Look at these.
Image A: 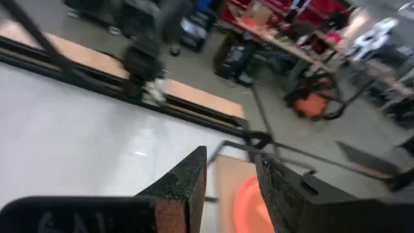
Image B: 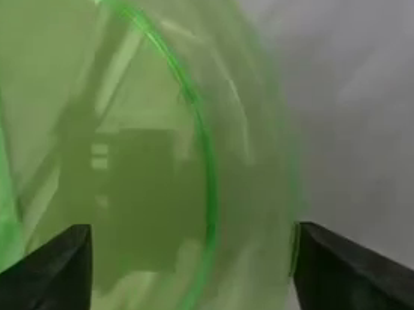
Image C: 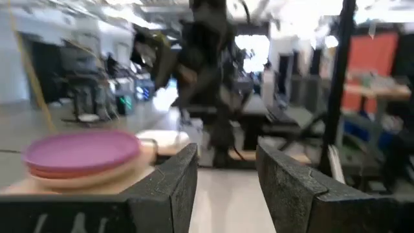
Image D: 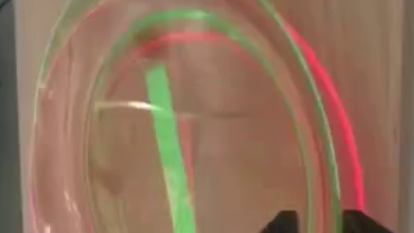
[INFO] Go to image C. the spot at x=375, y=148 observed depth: 1.9 metres
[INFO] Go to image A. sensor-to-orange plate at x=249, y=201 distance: 0.3 metres
